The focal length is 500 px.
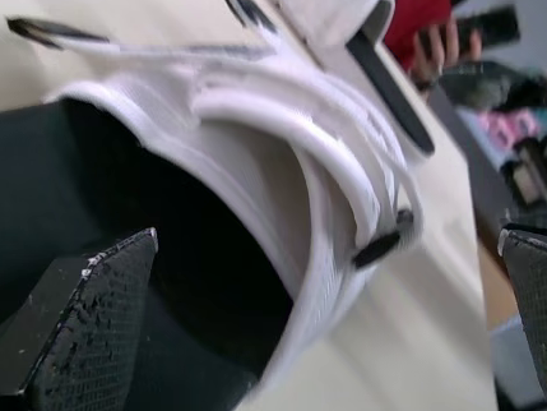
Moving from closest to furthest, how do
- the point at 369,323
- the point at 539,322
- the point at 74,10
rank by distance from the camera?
the point at 539,322
the point at 74,10
the point at 369,323

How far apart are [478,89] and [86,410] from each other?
22.8 cm

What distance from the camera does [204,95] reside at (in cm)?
13.3

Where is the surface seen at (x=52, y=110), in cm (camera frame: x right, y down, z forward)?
(-5.5, -2.4, 12.6)

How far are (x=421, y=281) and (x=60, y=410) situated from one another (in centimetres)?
27.9

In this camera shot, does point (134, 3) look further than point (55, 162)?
Yes

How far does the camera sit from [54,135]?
12.4cm

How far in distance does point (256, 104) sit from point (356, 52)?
0.29 meters

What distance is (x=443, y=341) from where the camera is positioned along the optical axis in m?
0.29

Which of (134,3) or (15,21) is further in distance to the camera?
(134,3)

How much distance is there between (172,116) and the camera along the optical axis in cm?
13.6

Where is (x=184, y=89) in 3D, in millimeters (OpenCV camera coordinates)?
(-25, -32, 141)

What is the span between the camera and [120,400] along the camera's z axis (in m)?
0.08

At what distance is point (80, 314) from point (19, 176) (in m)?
0.06

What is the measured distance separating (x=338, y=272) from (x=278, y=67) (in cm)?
5.7

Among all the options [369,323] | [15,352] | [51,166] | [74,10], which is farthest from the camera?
[369,323]

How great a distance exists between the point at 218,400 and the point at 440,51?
84.3 cm

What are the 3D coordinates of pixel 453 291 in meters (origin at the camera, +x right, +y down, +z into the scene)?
(0.127, 0.061, 0.352)

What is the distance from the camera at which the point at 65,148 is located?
12.5cm

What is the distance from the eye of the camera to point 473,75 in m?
0.24

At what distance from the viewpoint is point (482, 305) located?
1.276 ft

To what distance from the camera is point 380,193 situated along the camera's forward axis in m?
0.13

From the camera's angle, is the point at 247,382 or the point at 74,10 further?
the point at 74,10
